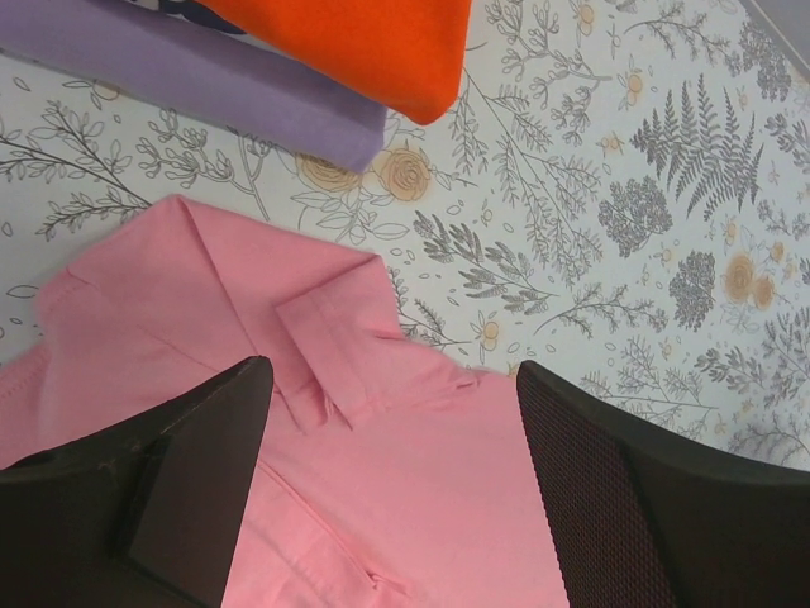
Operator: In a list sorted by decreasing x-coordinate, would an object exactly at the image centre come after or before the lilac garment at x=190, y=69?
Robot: before
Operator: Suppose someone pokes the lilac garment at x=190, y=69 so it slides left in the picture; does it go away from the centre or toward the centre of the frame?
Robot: away from the centre
